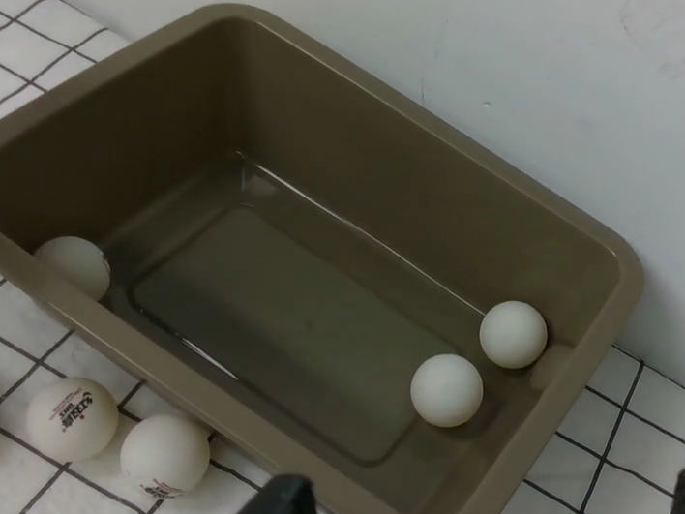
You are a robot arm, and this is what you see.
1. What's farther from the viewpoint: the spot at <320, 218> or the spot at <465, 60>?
the spot at <320, 218>
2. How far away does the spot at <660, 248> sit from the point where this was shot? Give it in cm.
approx. 49.1 cm
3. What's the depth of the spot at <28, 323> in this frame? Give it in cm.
approx. 49.6 cm
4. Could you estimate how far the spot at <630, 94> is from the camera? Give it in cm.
approx. 44.5 cm
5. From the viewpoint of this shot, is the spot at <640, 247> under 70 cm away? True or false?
true
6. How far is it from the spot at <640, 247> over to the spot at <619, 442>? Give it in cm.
approx. 12.0 cm
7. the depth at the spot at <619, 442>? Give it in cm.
approx. 51.1 cm
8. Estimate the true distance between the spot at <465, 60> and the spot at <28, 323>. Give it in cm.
approx. 27.6 cm
